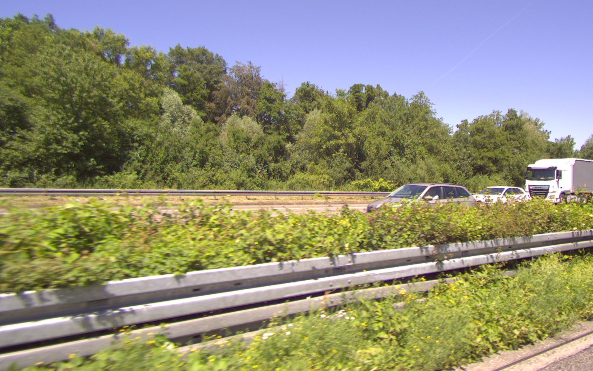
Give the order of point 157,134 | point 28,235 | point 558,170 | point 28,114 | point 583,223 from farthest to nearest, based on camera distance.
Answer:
point 558,170 → point 157,134 → point 28,114 → point 583,223 → point 28,235

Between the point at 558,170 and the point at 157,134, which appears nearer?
the point at 157,134

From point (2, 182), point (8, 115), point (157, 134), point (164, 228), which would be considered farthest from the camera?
point (157, 134)

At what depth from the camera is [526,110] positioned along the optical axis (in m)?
66.1

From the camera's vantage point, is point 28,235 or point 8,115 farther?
point 8,115

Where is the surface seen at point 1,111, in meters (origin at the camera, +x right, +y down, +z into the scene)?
(-16.54, -4.00, 21.22)

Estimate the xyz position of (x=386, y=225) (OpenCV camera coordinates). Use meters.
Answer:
(1.14, 0.49, 4.44)

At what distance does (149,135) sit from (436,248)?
23.7 m

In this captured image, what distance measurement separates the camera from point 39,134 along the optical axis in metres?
19.8

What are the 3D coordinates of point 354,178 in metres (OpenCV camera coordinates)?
(4.87, -0.56, 29.79)

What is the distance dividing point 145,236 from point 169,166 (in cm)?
2247

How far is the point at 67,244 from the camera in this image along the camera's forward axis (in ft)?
10.8

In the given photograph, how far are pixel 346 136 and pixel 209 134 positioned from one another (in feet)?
36.2

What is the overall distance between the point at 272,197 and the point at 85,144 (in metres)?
11.2

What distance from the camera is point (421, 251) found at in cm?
406

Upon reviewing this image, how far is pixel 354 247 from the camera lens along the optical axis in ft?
11.6

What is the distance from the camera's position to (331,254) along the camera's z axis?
3365 mm

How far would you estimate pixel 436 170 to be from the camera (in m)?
33.7

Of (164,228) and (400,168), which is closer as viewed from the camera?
(164,228)

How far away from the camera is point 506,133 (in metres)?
48.5

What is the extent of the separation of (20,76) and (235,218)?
28.1m

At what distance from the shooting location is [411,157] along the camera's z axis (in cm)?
3311

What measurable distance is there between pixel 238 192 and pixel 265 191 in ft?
6.79
